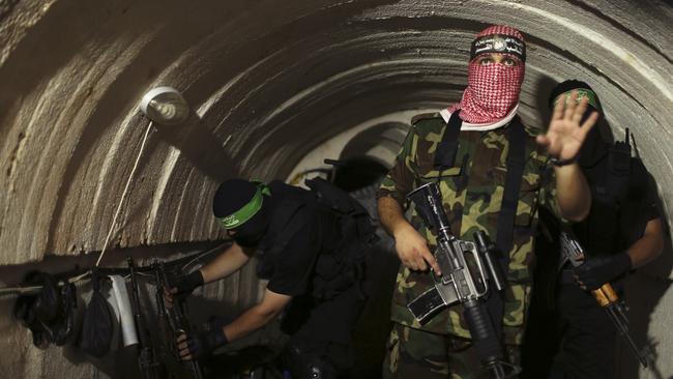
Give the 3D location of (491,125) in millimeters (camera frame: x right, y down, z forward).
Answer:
(720, -296, 2887)

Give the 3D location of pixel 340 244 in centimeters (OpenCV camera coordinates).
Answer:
(2, 35, 395)

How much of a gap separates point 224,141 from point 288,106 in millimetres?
616

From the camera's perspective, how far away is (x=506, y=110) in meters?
2.86

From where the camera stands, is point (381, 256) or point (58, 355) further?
point (381, 256)

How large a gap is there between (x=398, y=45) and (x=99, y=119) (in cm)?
208

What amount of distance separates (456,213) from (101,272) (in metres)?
1.88

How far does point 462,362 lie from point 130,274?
6.03 feet

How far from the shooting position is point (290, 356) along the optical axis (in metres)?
4.11

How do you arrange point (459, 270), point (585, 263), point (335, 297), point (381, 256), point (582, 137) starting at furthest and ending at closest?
point (381, 256) → point (335, 297) → point (585, 263) → point (459, 270) → point (582, 137)

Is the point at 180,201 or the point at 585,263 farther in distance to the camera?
the point at 180,201

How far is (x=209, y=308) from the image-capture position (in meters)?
4.78

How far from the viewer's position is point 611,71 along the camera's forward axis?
3375 millimetres

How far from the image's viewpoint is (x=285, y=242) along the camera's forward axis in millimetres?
3562

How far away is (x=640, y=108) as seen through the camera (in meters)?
3.47

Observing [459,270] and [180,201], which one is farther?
[180,201]

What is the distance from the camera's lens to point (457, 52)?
13.6 feet

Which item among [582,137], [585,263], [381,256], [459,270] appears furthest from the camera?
[381,256]

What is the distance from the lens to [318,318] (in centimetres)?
404

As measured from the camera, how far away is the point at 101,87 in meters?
2.71

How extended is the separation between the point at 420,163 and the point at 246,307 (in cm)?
316

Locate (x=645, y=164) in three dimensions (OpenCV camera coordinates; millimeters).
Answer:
(1932, -159, 3877)

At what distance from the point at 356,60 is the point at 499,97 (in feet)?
5.60
